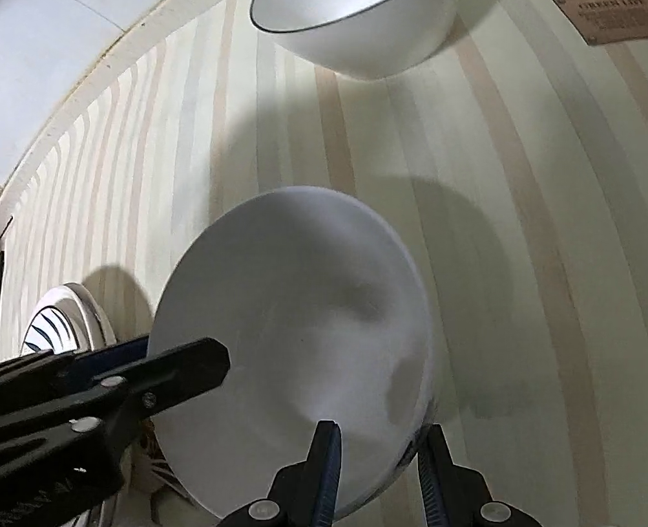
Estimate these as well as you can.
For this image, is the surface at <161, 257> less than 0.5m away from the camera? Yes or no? Yes.
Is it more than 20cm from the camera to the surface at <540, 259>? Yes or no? No.
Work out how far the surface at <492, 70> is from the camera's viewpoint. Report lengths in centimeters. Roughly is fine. 18cm.
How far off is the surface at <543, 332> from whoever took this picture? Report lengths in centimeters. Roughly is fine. 14cm.
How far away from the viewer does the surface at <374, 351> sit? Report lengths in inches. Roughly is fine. 6in.
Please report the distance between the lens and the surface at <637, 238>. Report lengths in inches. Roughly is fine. 5in.
